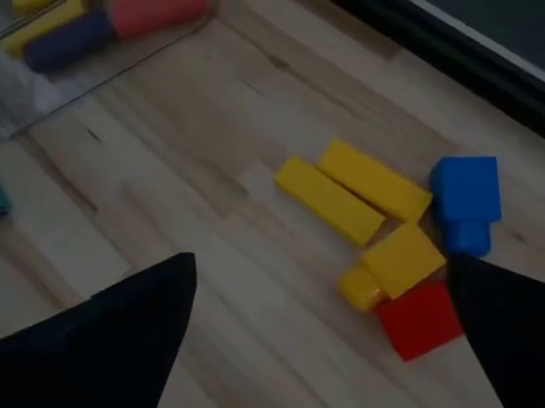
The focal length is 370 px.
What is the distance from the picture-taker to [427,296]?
7.93 inches

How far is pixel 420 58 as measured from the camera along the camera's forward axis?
0.26m

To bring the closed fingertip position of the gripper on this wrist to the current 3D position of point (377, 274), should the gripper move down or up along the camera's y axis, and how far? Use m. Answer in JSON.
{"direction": "down", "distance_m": 0.022}

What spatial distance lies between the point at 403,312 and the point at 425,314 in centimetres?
1.2

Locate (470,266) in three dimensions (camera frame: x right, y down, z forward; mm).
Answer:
(52, 16, 94)

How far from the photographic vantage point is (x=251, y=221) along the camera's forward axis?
0.26 m

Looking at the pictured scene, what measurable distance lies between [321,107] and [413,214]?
0.10m

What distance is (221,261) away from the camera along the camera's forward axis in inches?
10.23

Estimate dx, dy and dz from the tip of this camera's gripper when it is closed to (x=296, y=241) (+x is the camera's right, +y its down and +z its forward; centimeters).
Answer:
(0.1, 0.7, 14.4)

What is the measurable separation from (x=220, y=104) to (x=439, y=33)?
165 mm

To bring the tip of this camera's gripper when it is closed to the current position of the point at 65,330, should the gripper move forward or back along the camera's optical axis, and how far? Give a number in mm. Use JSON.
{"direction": "back", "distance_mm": 46}

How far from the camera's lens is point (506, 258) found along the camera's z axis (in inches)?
8.87

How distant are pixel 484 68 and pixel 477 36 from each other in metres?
0.02

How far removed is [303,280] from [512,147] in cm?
16.6

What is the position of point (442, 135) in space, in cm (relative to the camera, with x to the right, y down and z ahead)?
(11.7, -4.7, 25.0)

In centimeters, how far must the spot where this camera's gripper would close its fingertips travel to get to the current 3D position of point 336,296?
14.1

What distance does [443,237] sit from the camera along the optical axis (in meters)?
0.22

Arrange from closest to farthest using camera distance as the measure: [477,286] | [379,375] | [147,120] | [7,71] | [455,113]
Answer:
[477,286] < [379,375] < [455,113] < [147,120] < [7,71]

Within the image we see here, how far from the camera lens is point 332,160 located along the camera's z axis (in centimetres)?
24.5

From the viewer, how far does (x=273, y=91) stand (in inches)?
11.06

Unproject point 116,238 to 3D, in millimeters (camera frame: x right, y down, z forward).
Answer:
(-116, 26, 279)

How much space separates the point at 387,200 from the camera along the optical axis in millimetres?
231

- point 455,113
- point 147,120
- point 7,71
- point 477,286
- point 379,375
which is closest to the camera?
point 477,286

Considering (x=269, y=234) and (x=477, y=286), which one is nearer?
(x=477, y=286)

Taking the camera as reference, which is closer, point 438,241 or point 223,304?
point 438,241

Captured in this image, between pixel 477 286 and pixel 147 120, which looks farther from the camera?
pixel 147 120

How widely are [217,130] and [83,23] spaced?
147 millimetres
